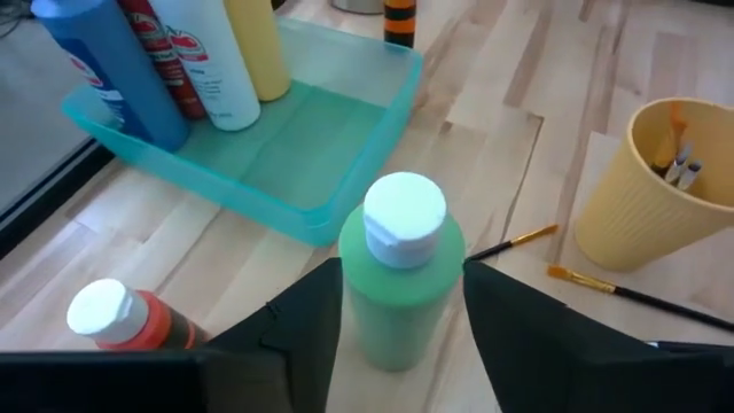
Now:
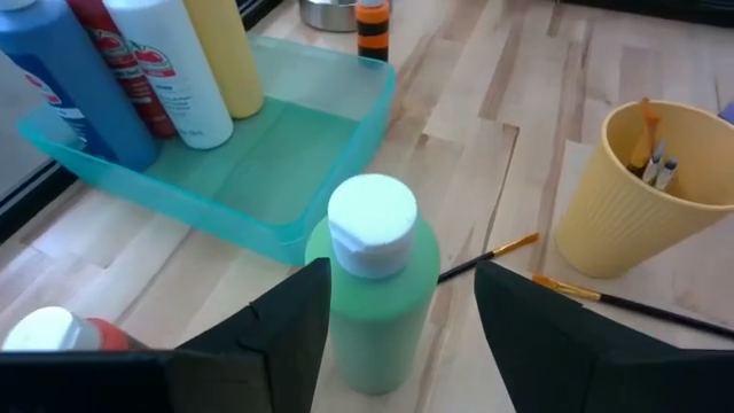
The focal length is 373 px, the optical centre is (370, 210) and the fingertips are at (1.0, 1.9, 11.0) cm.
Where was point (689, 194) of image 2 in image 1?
[712, 194]
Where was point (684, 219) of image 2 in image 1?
[703, 220]
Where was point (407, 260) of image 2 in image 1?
[434, 254]
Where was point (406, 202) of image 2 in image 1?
[436, 200]
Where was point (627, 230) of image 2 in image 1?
[646, 227]
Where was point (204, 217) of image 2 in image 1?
[233, 197]
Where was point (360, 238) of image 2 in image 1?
[393, 233]
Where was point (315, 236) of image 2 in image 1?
[347, 227]
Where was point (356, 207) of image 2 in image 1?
[391, 204]
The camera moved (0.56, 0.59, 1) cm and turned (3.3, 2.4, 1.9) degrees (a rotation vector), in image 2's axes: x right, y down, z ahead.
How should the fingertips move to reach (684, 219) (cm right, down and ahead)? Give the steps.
In image 1: (703, 220)
Lens distortion: small
With the camera's turn undone = (703, 220) rotated by (-3.3, -2.4, -1.9) degrees = (677, 230)
Disparity in y = 230 - 219 = 11 px
Pixels from centre = 230 - 210 = 20 px
Depth = (focal length × move down - pixels from centre × move ahead) / disparity = (373 × 0.59 - 20 × 1) / 11 = (220.07 - 20) / 11 = 200.07 / 11 = 18.2 cm
Right of the camera ≈ 15.5 cm
Down from the camera ≈ 0.5 cm
Offset = (right, down, depth) - fingertips = (15.5, 0.5, 18.2) - (1.0, 1.9, 11.0) = (14.5, -1.4, 7.2) cm
Between the fingers? no
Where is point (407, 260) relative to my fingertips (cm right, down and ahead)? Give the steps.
In image 1: (434, 254)
Lens distortion: small
With the camera's turn undone = (434, 254) rotated by (-3.3, -2.4, -1.9) degrees = (420, 274)
Disparity in y = 274 - 260 = 14 px
Pixels from centre = 274 - 210 = 64 px
Depth = (focal length × move down - pixels from centre × move ahead) / disparity = (373 × 0.59 - 64 × 1) / 14 = (220.07 - 64) / 14 = 156.07 / 14 = 11.1 cm
Right of the camera = (x - centre x) × depth / focal length = (407 - 370) × 11.1 / 373 = 1.1 cm
Down from the camera = (y - centre y) × depth / focal length = (260 - 210) × 11.1 / 373 = 1.5 cm
Offset = (right, down, depth) - fingertips = (1.1, 1.5, 11.1) - (1.0, 1.9, 11.0) = (0.1, -0.4, 0.1) cm
Between the fingers? yes
